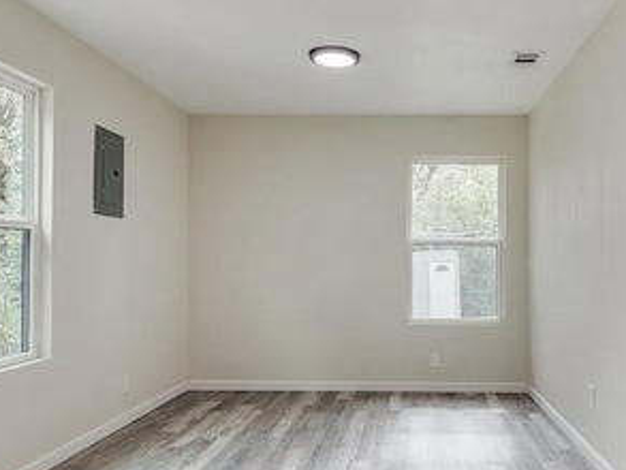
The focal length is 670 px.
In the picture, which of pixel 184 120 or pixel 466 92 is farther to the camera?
pixel 184 120

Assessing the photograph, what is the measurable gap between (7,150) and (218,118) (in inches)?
104

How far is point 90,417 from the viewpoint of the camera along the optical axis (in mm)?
4408

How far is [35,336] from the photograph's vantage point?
12.9 feet

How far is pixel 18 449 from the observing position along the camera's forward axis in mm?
3636

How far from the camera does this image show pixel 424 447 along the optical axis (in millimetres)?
4077

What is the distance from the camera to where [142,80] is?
519 centimetres

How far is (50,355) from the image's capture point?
3958mm

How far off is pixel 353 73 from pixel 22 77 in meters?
2.01

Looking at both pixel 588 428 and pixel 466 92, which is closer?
pixel 588 428

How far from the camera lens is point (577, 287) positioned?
13.1 ft

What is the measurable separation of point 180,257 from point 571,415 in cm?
355

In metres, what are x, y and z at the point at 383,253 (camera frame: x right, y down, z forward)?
(0.66, 0.17, 6.02)

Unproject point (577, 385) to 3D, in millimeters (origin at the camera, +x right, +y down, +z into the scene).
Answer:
(1680, 956, 3989)

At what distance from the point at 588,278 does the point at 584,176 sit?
2.05ft

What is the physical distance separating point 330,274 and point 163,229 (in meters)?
1.47

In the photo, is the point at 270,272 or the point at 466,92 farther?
the point at 270,272

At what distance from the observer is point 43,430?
3.88 meters

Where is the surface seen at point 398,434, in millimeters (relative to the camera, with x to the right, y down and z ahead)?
(588, 1356, 4422)

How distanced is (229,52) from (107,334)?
6.60 ft

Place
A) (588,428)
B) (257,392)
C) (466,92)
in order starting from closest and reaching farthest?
1. (588,428)
2. (466,92)
3. (257,392)

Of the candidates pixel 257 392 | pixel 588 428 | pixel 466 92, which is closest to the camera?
pixel 588 428

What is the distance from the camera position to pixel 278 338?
6119 mm
